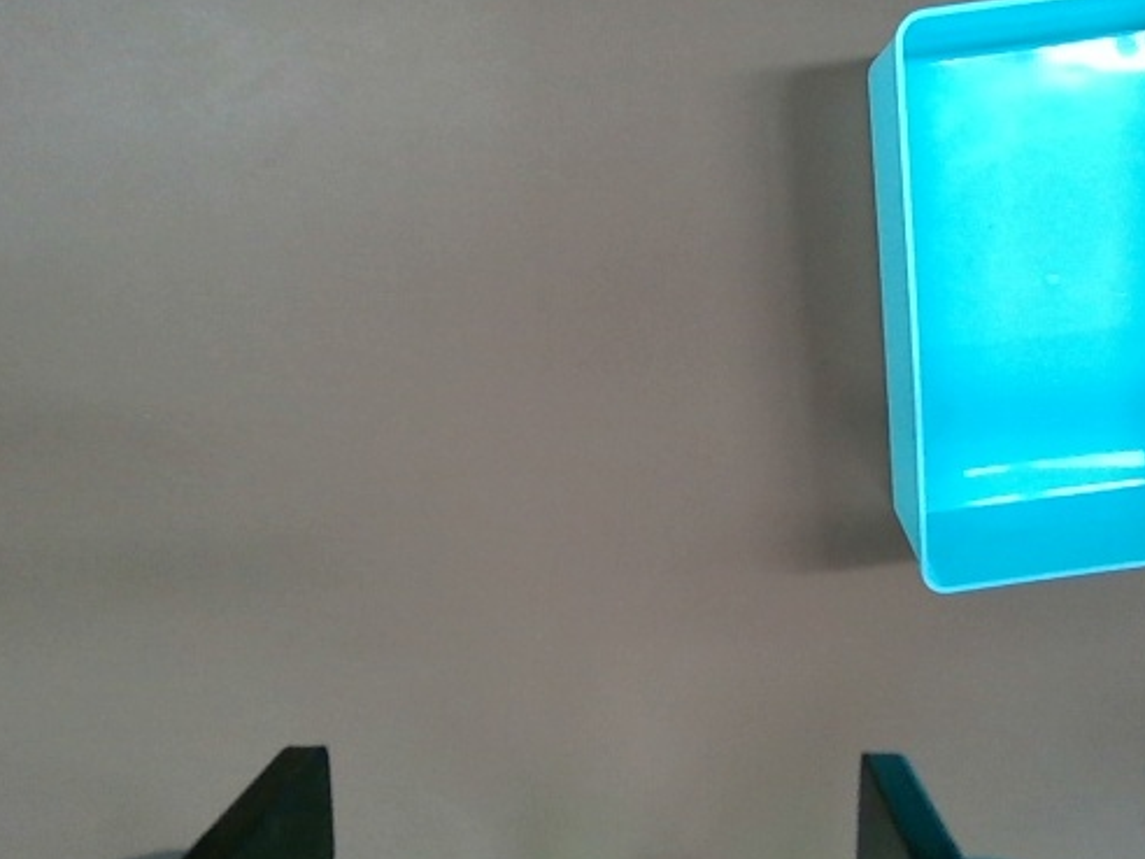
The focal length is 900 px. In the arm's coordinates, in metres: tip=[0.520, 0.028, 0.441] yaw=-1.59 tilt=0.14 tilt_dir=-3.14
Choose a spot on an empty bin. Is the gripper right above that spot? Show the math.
Empty bin: at (904, 348)
Where the gripper would land: (635, 365)
Error right in the image ≈ 0.158 m
Error up in the image ≈ 0.019 m
Image right, in the arm's axes = (cos(yaw), sin(yaw)) = (cos(-1.59), sin(-1.59)) = (-0.019, -1.000)
Image up, in the arm's axes = (-sin(yaw), cos(yaw)) = (1.000, -0.019)
Move = error right * image right + error up * image up = 0.158 * (-0.019, -1.000) + 0.019 * (1.000, -0.019) = (0.016, -0.158) m
Target = tip + move = (0.520, 0.028) + (0.016, -0.158) = (0.536, -0.130) m
Length of the move = sqrt(0.016^2 + (-0.158)^2) = 0.159 m
Lined up (within 0.02 m)? 0.159 >= 0.02, so no
